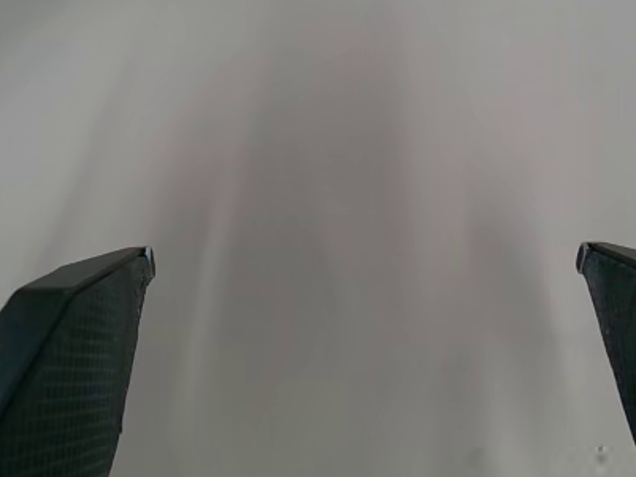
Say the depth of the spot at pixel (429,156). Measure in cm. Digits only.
18.6
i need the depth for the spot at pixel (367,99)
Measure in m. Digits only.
0.205
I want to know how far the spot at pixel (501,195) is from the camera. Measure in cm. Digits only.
17.3
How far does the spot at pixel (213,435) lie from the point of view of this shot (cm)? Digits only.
13.6
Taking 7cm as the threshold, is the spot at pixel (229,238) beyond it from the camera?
Yes
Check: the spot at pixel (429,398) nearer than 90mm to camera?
No
